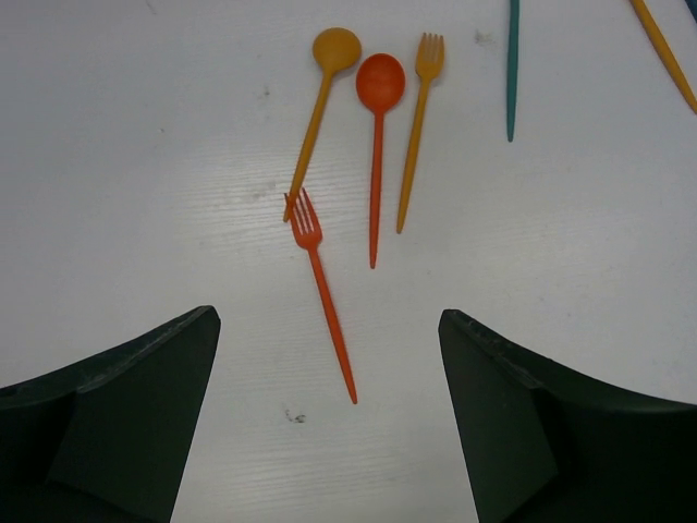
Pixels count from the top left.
estimated depth of the red spoon seen at (378, 131):
35.3 centimetres.
depth reading for the spot at pixel (105, 89):
36.7 centimetres.
spatial distance the orange spoon seen at (321, 97) to the red-orange fork seen at (325, 298):
16.8 centimetres.
estimated 3D distance, the orange fork seen at (416, 121) to the red spoon seen at (378, 131):
3.3 centimetres.
range delta the orange fork seen at (416, 121) minus the spot at pixel (203, 317):
21.7 centimetres.
3D dist the spot at pixel (203, 317) to the spot at pixel (105, 89):
33.1 centimetres.
distance from camera to the red-orange fork seen at (325, 298):
34.1 centimetres.
